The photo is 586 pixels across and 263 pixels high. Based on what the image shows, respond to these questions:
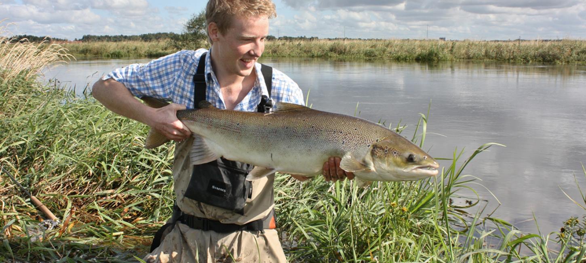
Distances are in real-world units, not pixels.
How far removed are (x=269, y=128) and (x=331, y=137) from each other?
37cm

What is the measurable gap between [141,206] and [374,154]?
276 cm

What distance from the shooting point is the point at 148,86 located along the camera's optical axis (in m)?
3.19

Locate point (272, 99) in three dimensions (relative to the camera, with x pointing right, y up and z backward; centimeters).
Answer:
(-13, 21, -314)

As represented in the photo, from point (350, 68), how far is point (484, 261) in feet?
68.1

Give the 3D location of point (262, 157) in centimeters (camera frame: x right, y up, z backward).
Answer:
(-18, -15, -278)

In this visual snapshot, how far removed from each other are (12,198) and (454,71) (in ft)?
65.0

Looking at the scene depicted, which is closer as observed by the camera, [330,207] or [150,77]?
[150,77]

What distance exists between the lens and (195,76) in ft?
10.00

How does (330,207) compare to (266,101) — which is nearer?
(266,101)

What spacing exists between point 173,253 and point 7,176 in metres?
2.55

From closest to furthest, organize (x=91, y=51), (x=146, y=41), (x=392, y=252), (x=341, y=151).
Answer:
(x=341, y=151) → (x=392, y=252) → (x=91, y=51) → (x=146, y=41)

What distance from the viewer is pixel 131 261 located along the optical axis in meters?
3.60

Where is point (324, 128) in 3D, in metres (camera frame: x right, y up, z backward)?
(0.18, 0.02, -2.72)

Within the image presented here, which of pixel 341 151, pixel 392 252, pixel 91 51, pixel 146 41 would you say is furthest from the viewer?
pixel 146 41

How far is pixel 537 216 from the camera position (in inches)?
203

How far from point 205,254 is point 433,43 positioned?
32.0 m

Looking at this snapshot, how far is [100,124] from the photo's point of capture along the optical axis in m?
5.59

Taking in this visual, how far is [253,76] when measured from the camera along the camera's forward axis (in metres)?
3.19

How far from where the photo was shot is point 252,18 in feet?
9.61

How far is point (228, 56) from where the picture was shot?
2.98 meters

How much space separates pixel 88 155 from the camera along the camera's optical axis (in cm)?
485

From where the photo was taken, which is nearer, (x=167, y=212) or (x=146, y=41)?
(x=167, y=212)
